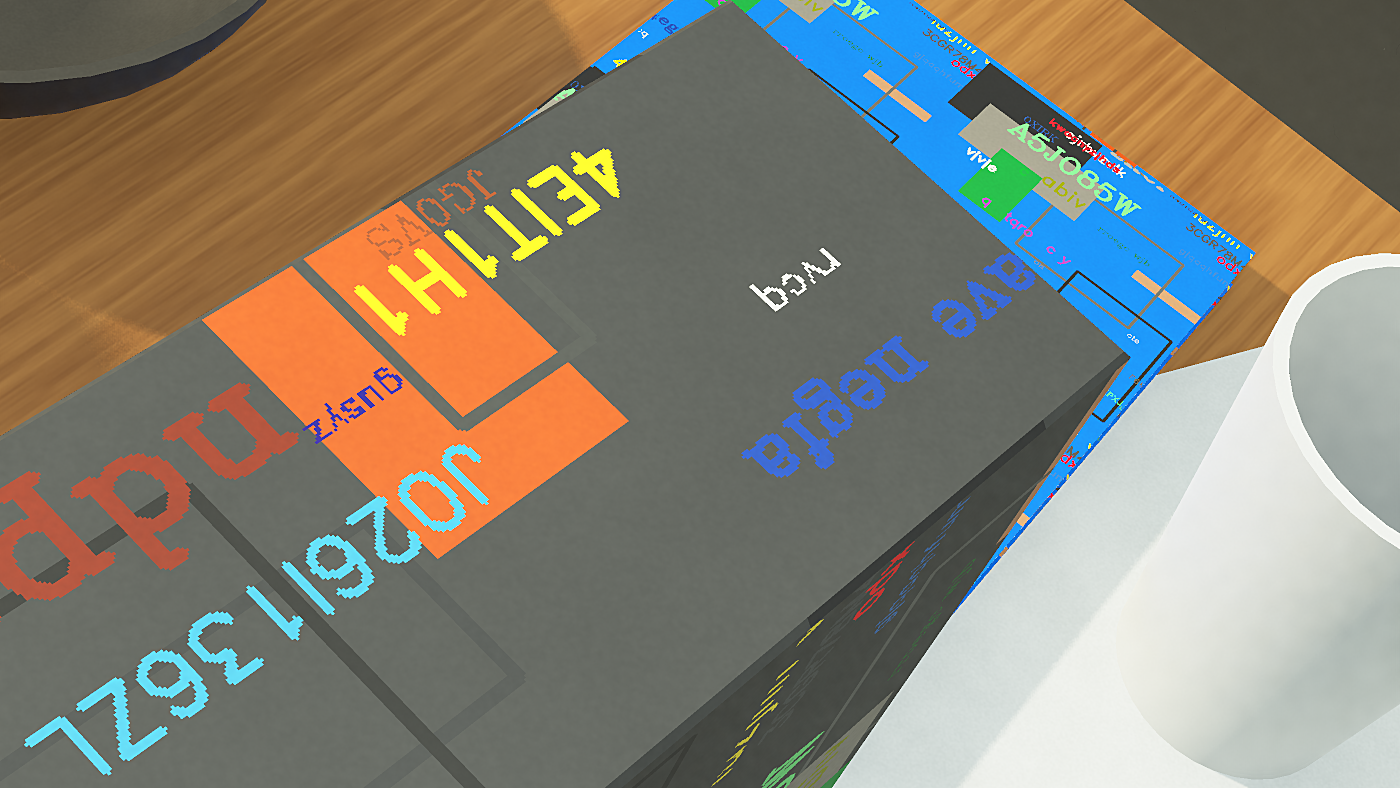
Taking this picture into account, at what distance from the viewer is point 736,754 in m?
0.251

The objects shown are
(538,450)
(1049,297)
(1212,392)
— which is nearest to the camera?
(538,450)

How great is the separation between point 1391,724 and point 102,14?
0.305m

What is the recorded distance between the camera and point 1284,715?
0.462 m

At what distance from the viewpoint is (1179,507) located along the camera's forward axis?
1.552 feet

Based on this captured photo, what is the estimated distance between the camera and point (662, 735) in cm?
21.7

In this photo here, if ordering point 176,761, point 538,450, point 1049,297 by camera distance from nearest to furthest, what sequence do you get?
point 176,761
point 538,450
point 1049,297

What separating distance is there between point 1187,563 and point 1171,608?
0.041 ft

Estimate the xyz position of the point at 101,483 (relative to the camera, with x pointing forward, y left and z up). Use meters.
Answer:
(0.217, 0.052, -0.008)

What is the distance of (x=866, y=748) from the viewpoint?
0.470 m

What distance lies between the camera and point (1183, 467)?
0.531 m

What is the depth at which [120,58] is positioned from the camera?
46.4cm

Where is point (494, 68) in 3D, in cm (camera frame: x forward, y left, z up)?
(54.5, 4.5, 7.2)

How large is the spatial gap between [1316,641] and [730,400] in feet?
0.752

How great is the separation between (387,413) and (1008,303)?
2.69 inches

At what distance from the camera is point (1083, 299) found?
53.4cm

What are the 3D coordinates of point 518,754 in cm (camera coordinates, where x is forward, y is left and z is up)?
(21.2, 1.6, -3.1)

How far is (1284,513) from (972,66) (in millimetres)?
174

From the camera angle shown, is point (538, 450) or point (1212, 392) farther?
point (1212, 392)

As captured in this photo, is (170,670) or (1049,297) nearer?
(170,670)

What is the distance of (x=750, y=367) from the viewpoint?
0.244 meters

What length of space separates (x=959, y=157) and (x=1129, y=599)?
11.0 centimetres

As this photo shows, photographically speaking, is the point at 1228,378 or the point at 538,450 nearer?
the point at 538,450
